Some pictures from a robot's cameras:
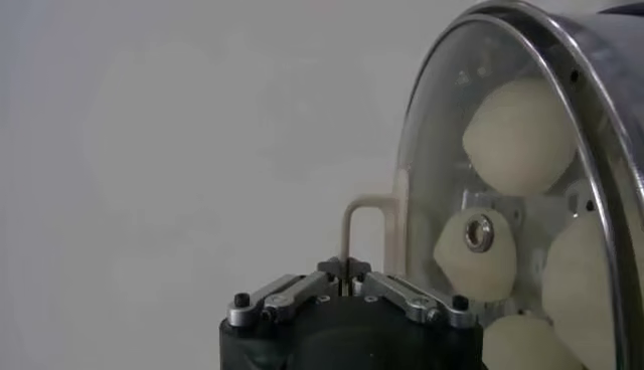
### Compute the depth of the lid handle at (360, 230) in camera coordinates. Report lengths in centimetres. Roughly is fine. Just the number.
52

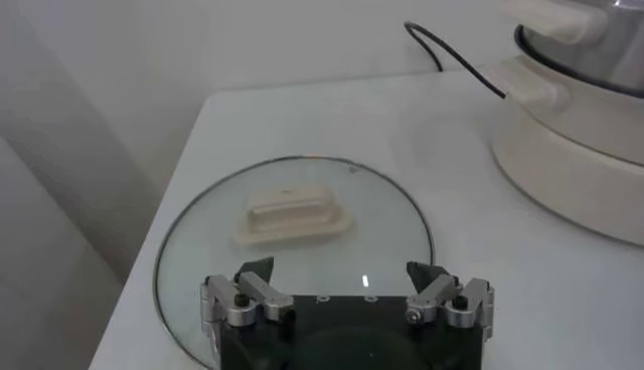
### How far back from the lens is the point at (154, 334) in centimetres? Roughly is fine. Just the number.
28

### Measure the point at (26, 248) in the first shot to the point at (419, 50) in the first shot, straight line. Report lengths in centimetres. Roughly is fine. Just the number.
70

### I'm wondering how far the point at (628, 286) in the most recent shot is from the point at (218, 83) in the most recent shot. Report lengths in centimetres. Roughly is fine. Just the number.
63

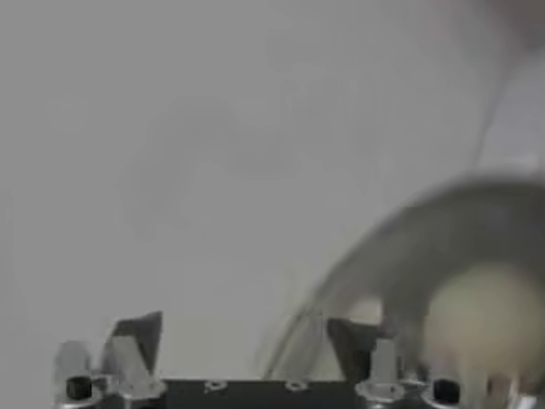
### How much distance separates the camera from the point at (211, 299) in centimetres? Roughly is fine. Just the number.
60

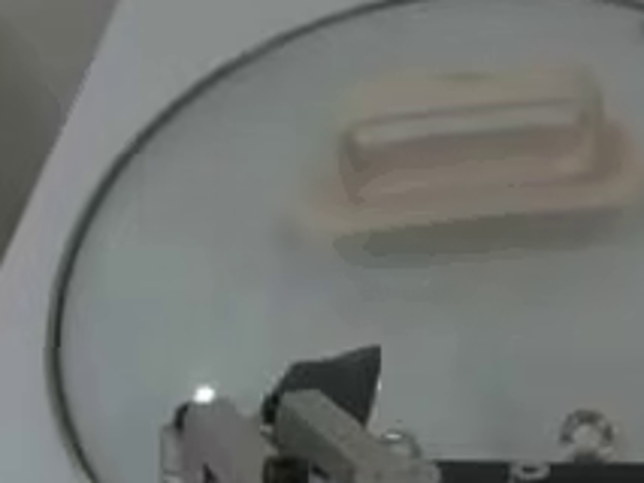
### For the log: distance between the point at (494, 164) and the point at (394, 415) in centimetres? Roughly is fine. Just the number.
8

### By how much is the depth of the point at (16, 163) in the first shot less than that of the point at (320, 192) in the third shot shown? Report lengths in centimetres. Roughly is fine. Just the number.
20

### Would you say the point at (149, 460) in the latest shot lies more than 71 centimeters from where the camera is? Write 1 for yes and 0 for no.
0

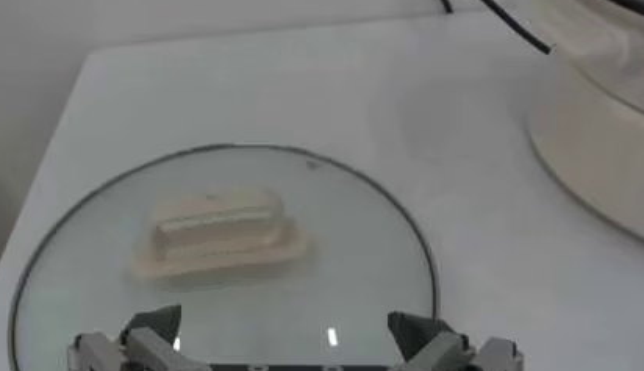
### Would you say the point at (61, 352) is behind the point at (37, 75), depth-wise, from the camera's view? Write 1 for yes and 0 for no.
0

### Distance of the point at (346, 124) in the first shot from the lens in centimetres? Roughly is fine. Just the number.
53

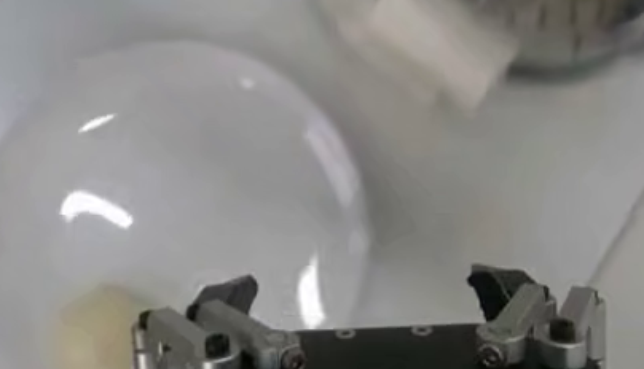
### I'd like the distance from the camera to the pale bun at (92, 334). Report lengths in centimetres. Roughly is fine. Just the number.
43

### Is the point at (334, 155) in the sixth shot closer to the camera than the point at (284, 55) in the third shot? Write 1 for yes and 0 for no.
1

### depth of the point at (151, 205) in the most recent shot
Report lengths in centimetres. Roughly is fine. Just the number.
44

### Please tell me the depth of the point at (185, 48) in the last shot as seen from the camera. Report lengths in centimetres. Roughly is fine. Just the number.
42

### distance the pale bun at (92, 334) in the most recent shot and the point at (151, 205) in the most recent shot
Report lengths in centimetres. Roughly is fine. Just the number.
11

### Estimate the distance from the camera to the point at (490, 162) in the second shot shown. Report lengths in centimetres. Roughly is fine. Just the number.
43

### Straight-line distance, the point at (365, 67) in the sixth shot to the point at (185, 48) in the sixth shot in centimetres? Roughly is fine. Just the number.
16

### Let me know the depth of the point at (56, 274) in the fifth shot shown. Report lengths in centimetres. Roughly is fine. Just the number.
33

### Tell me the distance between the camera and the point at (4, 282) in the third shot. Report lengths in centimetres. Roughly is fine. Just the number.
50

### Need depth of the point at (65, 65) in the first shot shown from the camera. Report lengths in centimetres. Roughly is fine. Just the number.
51

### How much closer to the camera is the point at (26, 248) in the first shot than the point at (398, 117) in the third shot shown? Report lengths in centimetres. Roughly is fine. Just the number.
29

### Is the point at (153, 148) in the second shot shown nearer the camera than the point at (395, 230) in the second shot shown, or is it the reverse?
point at (395, 230) in the second shot shown

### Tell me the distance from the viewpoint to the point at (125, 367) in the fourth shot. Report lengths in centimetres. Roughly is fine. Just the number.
33

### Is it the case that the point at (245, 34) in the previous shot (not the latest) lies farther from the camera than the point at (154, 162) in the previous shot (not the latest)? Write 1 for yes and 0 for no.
1

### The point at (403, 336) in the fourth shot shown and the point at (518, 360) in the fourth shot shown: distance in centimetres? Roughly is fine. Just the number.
4

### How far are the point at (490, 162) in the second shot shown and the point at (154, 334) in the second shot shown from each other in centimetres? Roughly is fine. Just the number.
42

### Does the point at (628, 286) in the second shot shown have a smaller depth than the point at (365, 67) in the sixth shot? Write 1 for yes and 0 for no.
1

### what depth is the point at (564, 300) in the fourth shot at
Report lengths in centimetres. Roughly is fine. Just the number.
31

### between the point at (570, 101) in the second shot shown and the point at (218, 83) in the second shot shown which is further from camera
point at (218, 83) in the second shot shown

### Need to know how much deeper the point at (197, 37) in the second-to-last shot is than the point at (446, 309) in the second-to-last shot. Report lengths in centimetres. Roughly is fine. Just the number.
29

